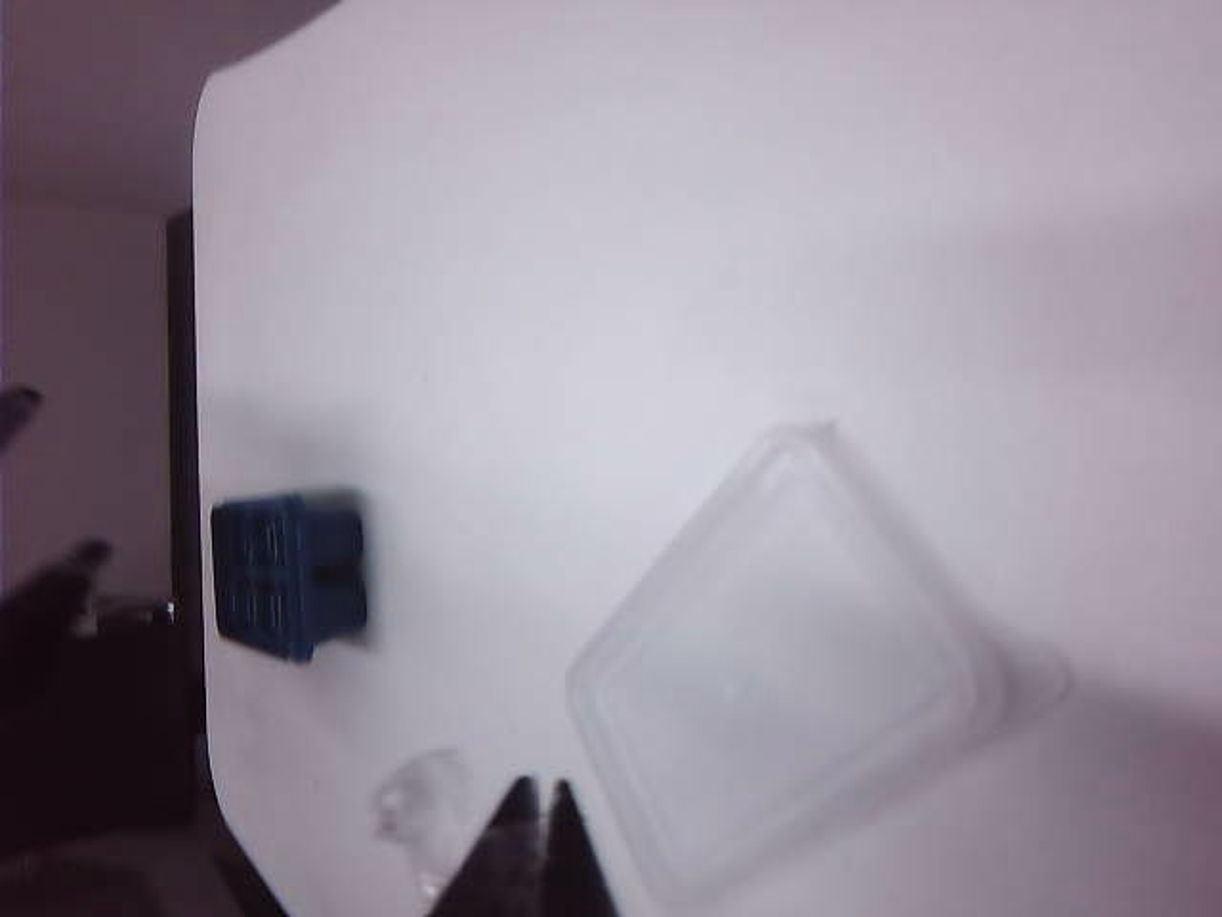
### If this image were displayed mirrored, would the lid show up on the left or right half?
left

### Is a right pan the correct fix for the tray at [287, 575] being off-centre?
no

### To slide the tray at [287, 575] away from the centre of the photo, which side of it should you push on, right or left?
right

